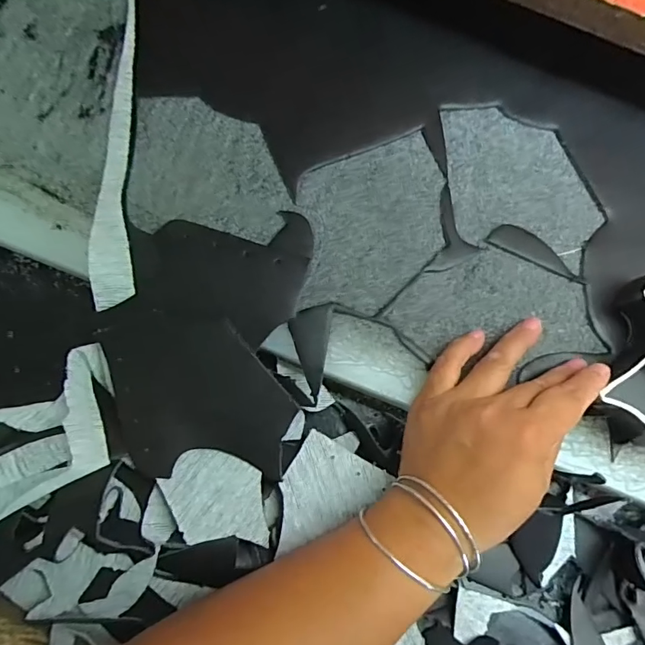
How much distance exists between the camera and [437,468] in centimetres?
26.5

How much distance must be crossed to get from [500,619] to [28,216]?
1.348ft

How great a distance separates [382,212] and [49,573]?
30.8cm

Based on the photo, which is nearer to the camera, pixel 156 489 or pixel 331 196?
pixel 156 489

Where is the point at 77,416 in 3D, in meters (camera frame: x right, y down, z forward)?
(-0.152, 0.059, 0.293)

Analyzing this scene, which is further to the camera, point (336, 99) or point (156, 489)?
point (336, 99)

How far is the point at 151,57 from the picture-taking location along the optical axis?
34.2 cm

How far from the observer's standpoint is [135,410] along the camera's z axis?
30.4 cm

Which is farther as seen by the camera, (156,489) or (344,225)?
(344,225)

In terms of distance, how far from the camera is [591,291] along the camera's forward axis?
1.069 ft

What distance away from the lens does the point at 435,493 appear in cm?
25.9

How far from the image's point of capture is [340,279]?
0.323 meters

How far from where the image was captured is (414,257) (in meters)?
0.326

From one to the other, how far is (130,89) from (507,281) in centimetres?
29.1

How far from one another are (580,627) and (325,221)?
12.71 inches

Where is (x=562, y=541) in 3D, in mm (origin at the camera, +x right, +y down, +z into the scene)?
(166, 152, 315)

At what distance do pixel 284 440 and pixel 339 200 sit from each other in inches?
6.62

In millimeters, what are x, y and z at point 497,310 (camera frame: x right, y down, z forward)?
(120, -7, 322)

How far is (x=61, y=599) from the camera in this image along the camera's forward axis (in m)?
0.268

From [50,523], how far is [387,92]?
35.2 cm

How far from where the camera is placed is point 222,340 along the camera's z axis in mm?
305
